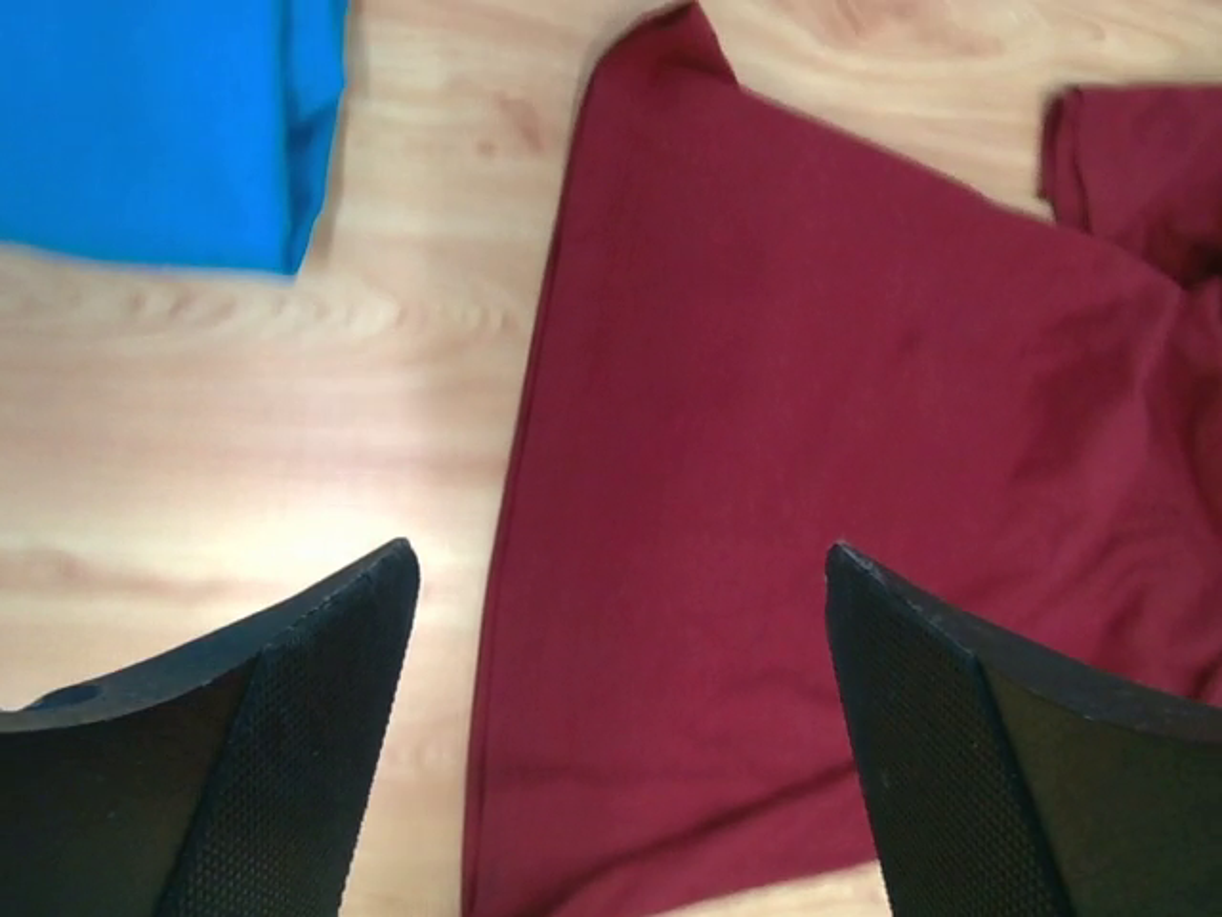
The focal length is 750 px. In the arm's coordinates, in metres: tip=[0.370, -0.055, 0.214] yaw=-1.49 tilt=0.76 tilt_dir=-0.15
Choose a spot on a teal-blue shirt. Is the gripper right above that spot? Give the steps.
Teal-blue shirt: pixel (153, 115)
Where the gripper would land: (529, 455)
Error right in the image: about -0.127 m
Error up in the image: about 0.121 m
Image right, in the arm's axes = (cos(yaw), sin(yaw)) = (cos(-1.49), sin(-1.49)) = (0.081, -0.997)
Image up, in the arm's axes = (-sin(yaw), cos(yaw)) = (0.997, 0.081)
Move = error right * image right + error up * image up = -0.127 * (0.081, -0.997) + 0.121 * (0.997, 0.081) = (0.110, 0.136) m
New position = tip + move = (0.370, -0.055) + (0.110, 0.136) = (0.480, 0.081) m
Distance to move = sqrt(0.110^2 + 0.136^2) = 0.175 m
Lined up (within 0.02 m)? 0.175 >= 0.02, so no
